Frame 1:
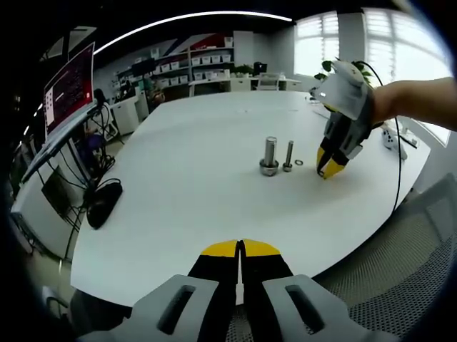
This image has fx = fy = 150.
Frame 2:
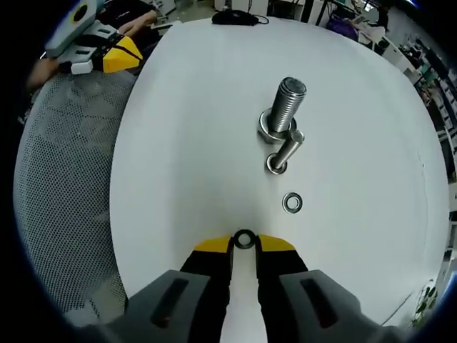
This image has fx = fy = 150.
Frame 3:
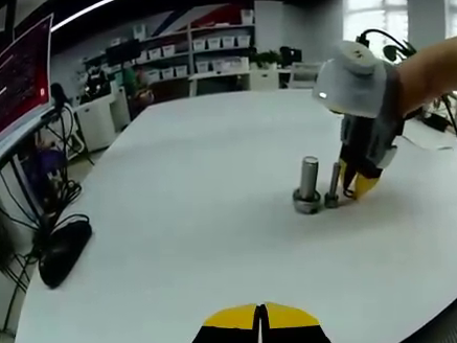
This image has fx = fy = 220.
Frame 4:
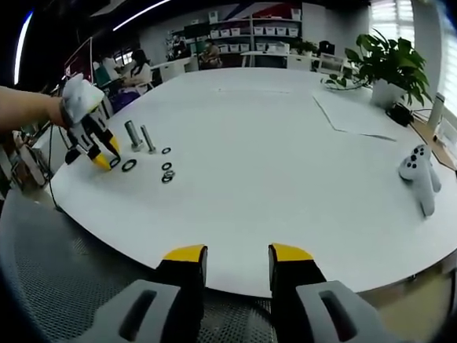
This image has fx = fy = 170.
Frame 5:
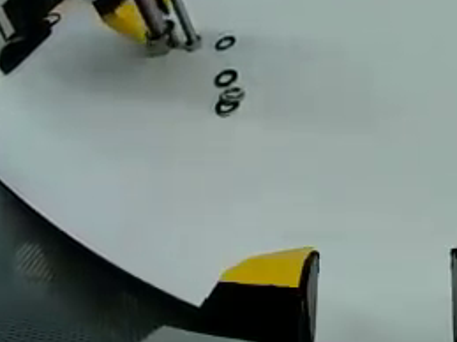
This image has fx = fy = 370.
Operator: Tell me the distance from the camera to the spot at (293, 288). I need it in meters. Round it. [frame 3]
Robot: 0.17 m
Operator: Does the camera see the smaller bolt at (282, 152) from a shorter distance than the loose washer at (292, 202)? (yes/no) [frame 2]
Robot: Yes
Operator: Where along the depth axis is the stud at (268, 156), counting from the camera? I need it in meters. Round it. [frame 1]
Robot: 0.26 m
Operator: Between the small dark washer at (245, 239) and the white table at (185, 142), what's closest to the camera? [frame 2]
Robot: The small dark washer
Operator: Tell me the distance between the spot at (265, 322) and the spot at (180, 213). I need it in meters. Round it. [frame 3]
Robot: 0.23 m
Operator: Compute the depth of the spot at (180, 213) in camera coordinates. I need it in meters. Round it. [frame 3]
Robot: 0.29 m
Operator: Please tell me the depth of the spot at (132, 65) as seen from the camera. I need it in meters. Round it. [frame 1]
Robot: 2.28 m
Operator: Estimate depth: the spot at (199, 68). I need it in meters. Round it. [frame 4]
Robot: 3.56 m
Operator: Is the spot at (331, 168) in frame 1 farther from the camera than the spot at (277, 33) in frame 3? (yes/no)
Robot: No
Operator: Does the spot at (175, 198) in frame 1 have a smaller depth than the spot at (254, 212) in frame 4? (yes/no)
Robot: No
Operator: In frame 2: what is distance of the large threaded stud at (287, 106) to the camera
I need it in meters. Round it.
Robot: 0.10 m
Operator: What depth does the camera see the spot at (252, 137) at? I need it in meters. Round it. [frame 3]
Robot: 0.50 m
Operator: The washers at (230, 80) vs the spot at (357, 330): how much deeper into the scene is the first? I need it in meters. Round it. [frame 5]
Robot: 0.13 m
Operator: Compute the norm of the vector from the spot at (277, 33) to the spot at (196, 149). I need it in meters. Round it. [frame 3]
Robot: 5.32 m
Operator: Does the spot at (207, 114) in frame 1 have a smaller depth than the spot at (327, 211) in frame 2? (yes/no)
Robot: No
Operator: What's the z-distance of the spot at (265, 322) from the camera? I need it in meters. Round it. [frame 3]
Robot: 0.08 m
